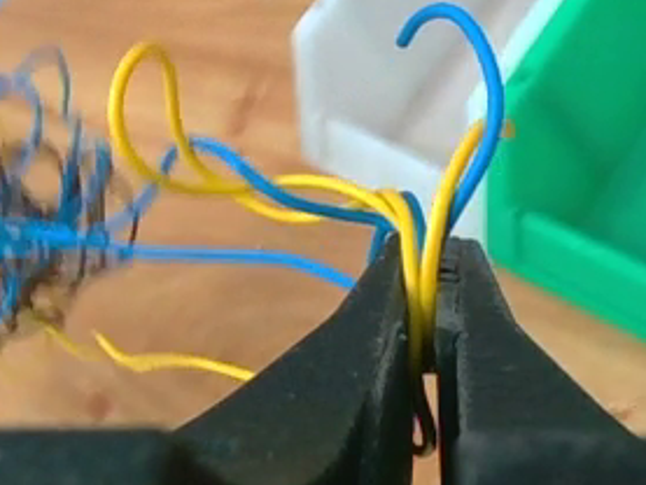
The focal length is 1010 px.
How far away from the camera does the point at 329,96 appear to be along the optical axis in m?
0.454

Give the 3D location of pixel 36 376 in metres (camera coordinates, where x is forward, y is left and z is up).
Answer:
(0.562, 0.146, -0.068)

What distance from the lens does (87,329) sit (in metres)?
0.555

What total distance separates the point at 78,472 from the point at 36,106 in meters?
0.684

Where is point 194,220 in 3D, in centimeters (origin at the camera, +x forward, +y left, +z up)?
(54.6, 6.5, 1.3)

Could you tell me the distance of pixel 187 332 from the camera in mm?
511

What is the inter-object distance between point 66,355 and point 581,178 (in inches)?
11.74

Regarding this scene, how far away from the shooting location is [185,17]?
0.641 m

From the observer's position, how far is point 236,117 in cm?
56.6

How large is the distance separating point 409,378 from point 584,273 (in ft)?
0.850

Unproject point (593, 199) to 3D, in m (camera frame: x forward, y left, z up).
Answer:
(0.400, -0.111, 0.017)

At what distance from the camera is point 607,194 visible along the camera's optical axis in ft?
1.312

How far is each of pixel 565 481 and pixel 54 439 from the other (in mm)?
17

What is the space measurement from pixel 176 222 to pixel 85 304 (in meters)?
0.065

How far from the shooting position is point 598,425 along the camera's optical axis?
0.273 ft

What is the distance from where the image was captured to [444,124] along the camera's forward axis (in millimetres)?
472

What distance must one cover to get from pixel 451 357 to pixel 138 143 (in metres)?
0.526

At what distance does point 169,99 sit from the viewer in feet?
1.999
